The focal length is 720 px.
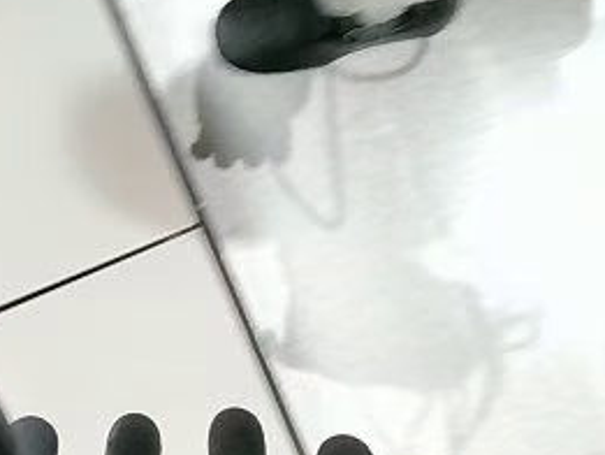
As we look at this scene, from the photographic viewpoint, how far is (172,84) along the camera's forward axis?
2.149 feet

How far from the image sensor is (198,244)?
22.23 inches

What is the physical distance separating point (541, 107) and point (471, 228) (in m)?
0.101

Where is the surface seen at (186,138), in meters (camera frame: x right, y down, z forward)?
(-0.105, -0.081, 0.659)

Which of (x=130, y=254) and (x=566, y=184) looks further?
(x=566, y=184)

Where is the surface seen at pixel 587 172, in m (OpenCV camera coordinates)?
(0.208, -0.038, 0.617)

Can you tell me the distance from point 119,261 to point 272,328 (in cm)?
26.6

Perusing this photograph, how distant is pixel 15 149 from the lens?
1.165ft

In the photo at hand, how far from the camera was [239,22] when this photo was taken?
603 mm

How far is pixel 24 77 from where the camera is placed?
1.286ft

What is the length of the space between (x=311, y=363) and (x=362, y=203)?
15.2 cm

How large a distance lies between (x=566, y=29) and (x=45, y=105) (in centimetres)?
39.4

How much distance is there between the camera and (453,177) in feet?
2.075

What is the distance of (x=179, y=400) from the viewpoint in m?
0.430

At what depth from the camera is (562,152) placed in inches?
24.33

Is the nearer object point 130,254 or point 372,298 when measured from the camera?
point 130,254

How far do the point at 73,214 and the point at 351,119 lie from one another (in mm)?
309

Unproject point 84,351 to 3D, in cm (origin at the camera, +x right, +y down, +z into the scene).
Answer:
(-10.9, 6.2, 34.9)

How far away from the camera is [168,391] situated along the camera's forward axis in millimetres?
421

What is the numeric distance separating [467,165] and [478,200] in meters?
0.030

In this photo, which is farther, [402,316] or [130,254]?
[402,316]
